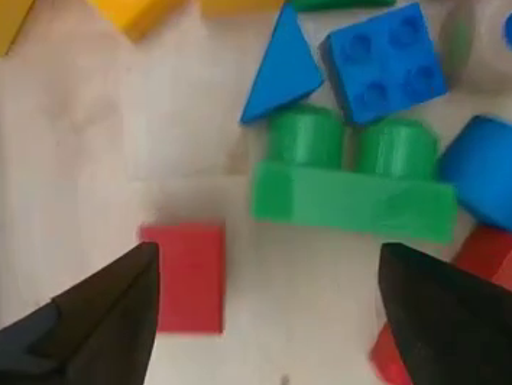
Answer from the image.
1. To grab the small red cube at <191, 242> from the side while staying clear of the green brick at <314, 197>, approach from its right or left side, camera's view?
left
2. To crop the small red cube at <191, 242> out of this picture while leaving the green brick at <314, 197> in, which edge, right or left, should the crop come from?
left
